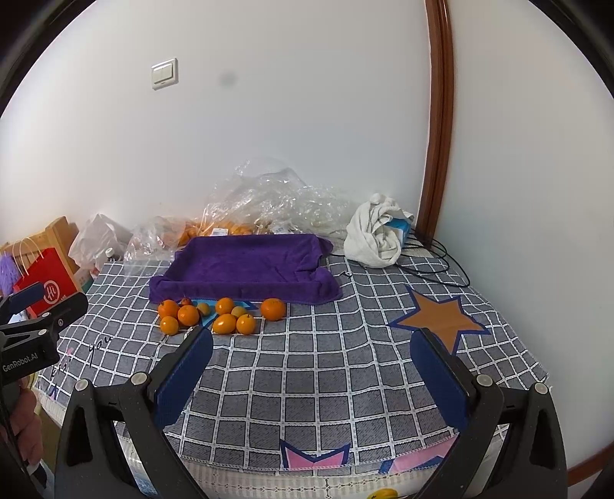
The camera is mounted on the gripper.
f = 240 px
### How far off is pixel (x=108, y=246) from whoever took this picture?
~0.575 m

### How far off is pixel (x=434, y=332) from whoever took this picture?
~0.345 m

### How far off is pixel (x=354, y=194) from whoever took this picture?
~0.704 m

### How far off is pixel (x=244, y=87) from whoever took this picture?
~0.501 m

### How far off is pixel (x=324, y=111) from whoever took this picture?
~0.561 m

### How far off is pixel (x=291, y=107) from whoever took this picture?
~0.549 m

